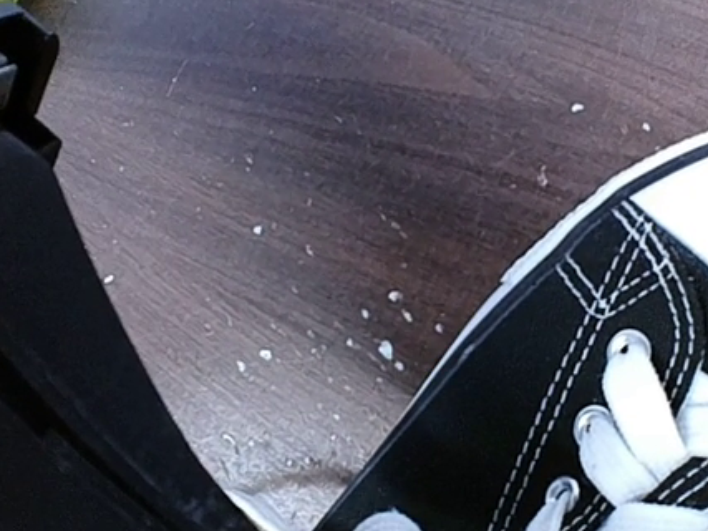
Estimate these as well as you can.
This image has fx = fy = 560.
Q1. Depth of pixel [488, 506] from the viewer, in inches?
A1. Looks like 4.4 inches.

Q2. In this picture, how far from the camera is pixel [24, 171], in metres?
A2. 0.058 metres from the camera.

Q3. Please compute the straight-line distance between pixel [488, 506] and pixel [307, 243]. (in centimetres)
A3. Around 9.9 centimetres, point to point.

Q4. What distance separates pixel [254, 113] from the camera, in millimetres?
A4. Roughly 201 millimetres from the viewpoint.

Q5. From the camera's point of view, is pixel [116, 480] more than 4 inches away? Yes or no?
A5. No.

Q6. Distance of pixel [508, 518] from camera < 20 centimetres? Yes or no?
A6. Yes.

